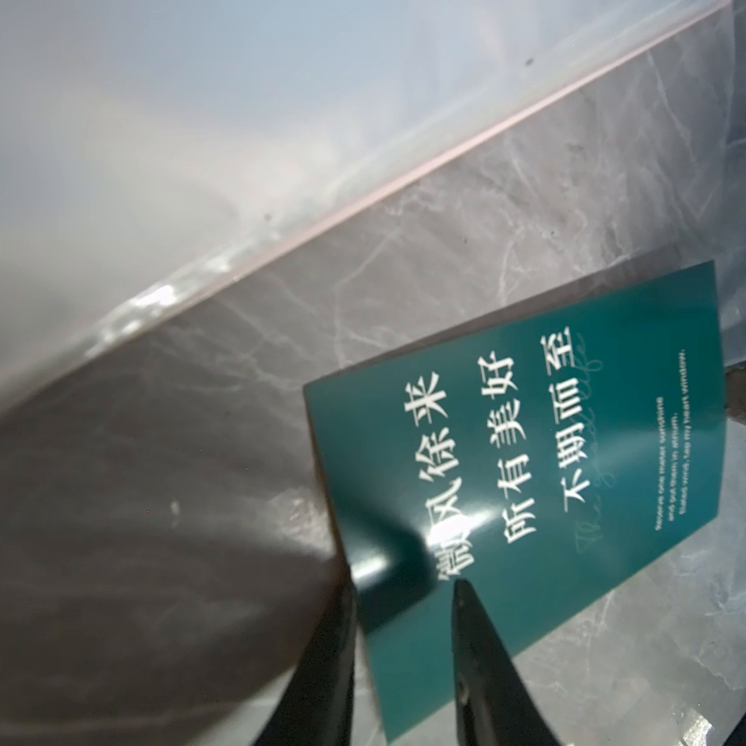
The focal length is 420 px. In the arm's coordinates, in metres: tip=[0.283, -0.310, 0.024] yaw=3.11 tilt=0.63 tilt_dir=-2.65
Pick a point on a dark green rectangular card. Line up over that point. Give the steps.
Dark green rectangular card: pixel (521, 452)
Where the gripper would land: (394, 588)
Offset right in the picture ≈ 0.037 m
Offset up in the picture ≈ 0.025 m
Picture right, in the arm's axes = (cos(yaw), sin(yaw)) = (cos(3.11), sin(3.11)) = (-1.000, 0.032)
Picture up, in the arm's axes = (-sin(yaw), cos(yaw)) = (-0.032, -1.000)
Move = offset right × picture right + offset up × picture up = 0.037 × (-1.000, 0.032) + 0.025 × (-0.032, -1.000) = (-0.038, -0.024) m
Target = tip + move = (0.283, -0.310) + (-0.038, -0.024) = (0.245, -0.334) m
Length of the move = √((-0.038)² + (-0.024)²) = 0.045 m
Lined up before moving (within 0.02 m)? 0.045 ≥ 0.02, so no
